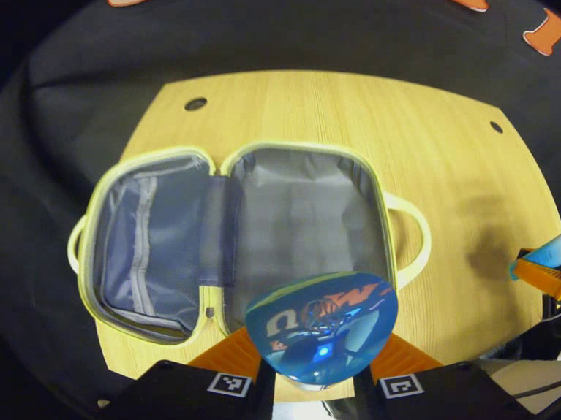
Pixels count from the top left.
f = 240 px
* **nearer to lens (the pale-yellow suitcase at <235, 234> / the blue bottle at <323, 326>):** The blue bottle
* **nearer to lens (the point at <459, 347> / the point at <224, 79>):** The point at <459, 347>
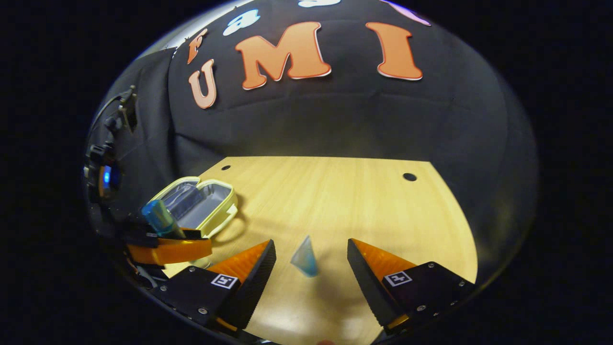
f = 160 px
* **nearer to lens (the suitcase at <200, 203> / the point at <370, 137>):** The suitcase at <200, 203>
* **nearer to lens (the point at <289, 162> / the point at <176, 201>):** The point at <176, 201>
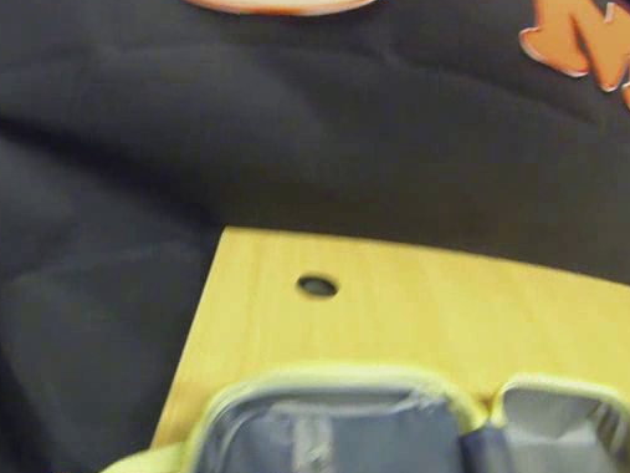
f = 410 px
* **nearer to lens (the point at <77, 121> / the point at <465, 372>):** The point at <465, 372>
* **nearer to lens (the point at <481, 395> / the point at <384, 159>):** The point at <481, 395>
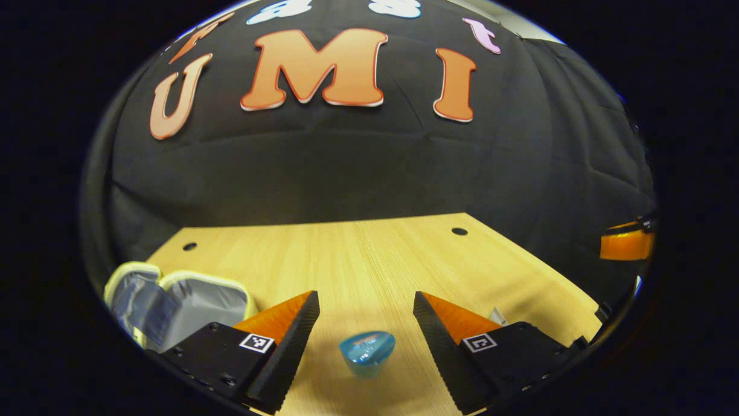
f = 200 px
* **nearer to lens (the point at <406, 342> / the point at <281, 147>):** The point at <406, 342>
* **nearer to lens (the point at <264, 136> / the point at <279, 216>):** The point at <264, 136>
